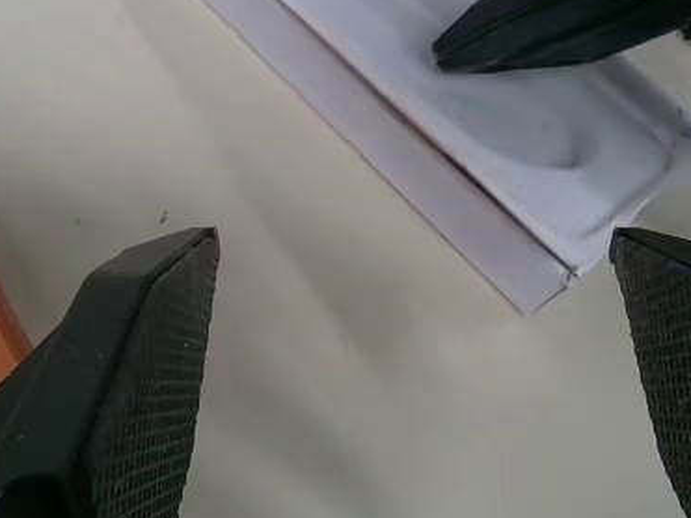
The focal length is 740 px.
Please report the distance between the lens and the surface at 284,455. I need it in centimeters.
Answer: Approximately 15.6 cm.
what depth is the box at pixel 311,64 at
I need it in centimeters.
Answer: Approximately 20.0 cm.
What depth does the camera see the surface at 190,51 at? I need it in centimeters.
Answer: Around 20.3 cm.
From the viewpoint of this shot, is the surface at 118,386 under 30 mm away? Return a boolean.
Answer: false
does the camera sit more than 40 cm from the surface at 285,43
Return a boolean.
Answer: false
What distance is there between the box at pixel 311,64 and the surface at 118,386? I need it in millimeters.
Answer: That's roughly 150 mm.
